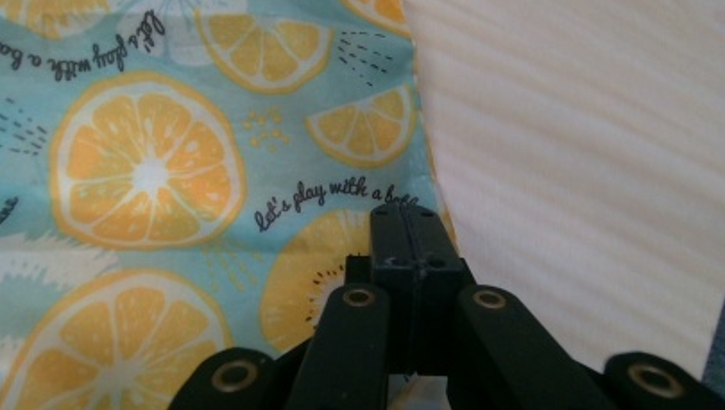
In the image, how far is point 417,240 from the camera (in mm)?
87

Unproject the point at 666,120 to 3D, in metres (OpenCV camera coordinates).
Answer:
(0.110, -0.030, 0.140)

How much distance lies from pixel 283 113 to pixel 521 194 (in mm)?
84

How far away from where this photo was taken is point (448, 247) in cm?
8.4

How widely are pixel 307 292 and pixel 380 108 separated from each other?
0.066 meters

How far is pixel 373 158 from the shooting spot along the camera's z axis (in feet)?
0.386

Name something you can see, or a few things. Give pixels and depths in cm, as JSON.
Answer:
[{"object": "hem", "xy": [421, 160], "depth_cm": 13.2}]

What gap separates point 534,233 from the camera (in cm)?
13.4

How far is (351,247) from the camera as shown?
11.4 cm

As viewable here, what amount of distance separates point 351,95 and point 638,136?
0.103 metres

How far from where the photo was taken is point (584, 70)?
0.463 ft

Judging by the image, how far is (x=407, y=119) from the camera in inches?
5.31

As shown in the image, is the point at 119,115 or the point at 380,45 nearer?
the point at 119,115

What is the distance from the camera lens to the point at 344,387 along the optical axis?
0.052 metres

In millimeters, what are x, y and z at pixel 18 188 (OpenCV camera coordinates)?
(-83, -4, 93)

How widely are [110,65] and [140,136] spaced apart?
2.1 centimetres

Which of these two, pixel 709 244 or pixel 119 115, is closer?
pixel 119 115

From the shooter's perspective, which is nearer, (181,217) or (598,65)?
(181,217)
